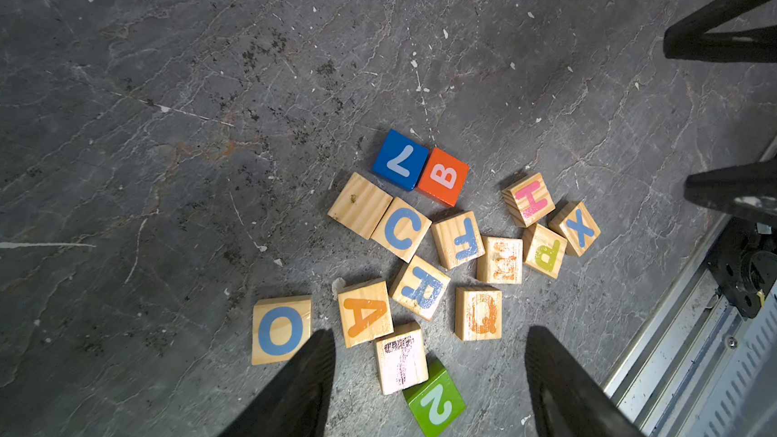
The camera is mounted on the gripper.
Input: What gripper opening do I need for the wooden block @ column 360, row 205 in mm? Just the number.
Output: 28
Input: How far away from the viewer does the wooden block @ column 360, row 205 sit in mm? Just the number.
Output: 189
